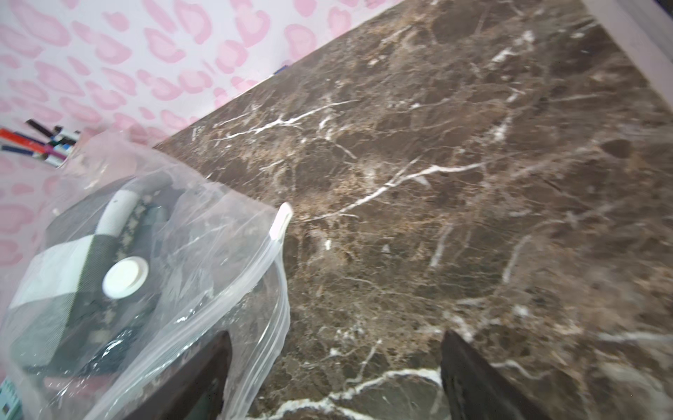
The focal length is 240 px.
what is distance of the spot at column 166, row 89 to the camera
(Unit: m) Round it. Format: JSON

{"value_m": 0.52}

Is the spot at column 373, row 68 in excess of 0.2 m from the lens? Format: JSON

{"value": true}

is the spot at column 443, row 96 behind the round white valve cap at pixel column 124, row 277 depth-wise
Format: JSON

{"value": false}

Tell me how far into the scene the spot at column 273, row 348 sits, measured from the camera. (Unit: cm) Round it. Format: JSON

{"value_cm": 25}

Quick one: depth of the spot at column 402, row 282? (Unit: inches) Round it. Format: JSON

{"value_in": 9}

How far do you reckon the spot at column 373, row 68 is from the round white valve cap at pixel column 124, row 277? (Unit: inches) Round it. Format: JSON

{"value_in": 17}

